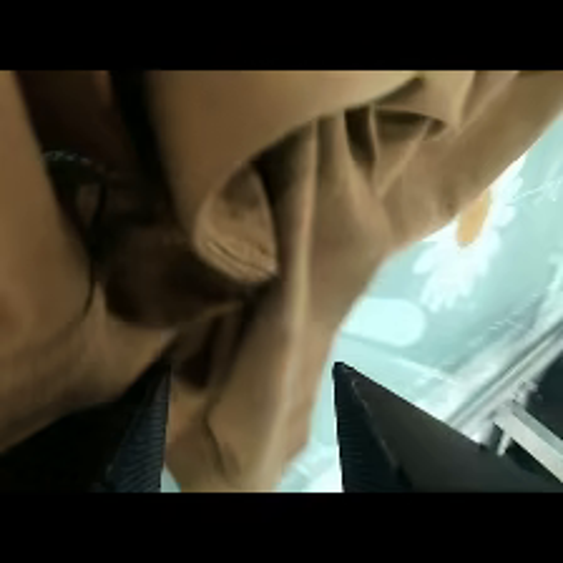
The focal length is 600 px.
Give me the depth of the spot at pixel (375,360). About 33.8 centimetres.
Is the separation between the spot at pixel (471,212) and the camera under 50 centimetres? Yes.
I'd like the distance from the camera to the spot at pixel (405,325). About 35.0 centimetres.
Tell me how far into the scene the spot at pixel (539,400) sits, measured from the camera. About 55.4 centimetres.
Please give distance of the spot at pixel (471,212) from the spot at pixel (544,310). About 23.3 centimetres.
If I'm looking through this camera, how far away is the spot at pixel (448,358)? About 41.9 centimetres.
